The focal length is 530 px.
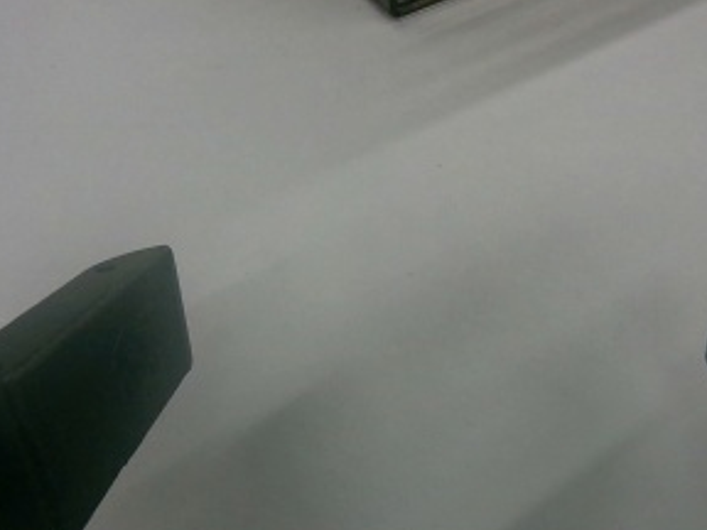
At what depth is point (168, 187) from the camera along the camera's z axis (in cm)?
14.8

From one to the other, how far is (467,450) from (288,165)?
0.089 metres

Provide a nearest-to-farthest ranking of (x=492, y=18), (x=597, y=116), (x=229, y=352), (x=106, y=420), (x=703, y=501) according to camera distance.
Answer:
(x=106, y=420) < (x=703, y=501) < (x=229, y=352) < (x=597, y=116) < (x=492, y=18)

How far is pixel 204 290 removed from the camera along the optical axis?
129mm

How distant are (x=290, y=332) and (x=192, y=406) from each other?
0.082 feet

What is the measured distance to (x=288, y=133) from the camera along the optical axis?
0.156m

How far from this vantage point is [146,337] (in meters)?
0.078

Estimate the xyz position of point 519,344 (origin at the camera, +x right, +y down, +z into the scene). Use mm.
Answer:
(37, 18, 115)

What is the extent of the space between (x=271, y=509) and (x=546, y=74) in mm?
144

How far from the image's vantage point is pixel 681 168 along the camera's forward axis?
0.139m

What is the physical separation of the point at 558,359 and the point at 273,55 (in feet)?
0.426

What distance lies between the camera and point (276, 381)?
0.115 m

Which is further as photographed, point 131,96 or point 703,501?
point 131,96

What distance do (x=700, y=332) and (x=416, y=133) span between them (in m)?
0.090

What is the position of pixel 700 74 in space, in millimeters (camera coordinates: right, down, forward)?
(111, -61, 159)

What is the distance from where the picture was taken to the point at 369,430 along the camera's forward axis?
108mm

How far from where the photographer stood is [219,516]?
0.102m

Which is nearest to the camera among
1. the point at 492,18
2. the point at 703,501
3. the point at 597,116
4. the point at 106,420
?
the point at 106,420

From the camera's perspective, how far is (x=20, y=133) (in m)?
0.163

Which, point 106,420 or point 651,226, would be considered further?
point 651,226

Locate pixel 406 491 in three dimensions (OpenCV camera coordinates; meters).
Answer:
(0.010, 0.043, 0.100)

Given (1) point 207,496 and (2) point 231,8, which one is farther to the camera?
(2) point 231,8

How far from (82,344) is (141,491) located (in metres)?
0.052
